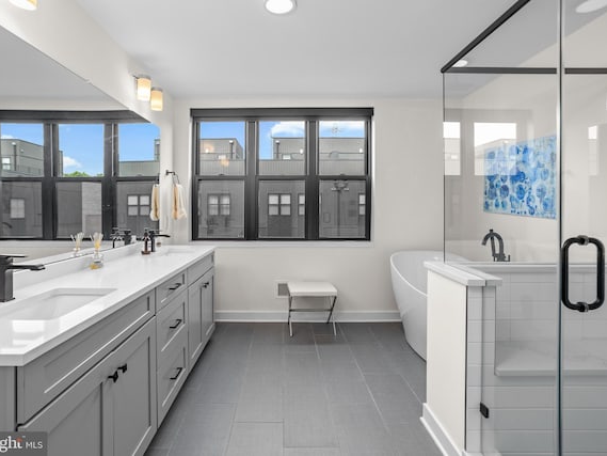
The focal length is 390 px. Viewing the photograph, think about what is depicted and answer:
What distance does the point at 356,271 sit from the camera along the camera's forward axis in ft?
14.2

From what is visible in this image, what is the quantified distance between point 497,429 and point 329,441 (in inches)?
33.6

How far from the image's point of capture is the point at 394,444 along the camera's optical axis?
6.77 ft

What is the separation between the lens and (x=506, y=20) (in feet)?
5.73

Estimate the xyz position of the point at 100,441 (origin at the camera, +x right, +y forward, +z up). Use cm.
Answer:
(-74, 145, -78)

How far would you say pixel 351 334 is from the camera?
12.9ft

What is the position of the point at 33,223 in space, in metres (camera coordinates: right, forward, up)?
(-1.41, 2.09, 0.02)

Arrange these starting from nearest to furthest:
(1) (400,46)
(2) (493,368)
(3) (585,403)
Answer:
(3) (585,403) → (2) (493,368) → (1) (400,46)

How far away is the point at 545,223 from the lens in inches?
58.4

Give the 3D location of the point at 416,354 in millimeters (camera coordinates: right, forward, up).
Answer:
(983, 3375, -1093)

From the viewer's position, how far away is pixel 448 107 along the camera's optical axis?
228 cm

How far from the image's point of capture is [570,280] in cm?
136

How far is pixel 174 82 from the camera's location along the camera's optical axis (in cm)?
382

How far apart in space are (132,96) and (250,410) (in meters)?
2.55

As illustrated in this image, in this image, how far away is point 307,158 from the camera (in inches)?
175

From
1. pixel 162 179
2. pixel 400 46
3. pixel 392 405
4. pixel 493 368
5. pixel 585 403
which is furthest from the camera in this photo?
pixel 162 179

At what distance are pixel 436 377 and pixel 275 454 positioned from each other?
954 mm

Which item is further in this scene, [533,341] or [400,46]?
[400,46]

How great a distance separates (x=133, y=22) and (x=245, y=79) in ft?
4.01

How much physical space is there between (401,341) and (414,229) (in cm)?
127

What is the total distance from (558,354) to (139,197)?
3088mm

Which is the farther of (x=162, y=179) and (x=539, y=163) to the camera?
(x=162, y=179)
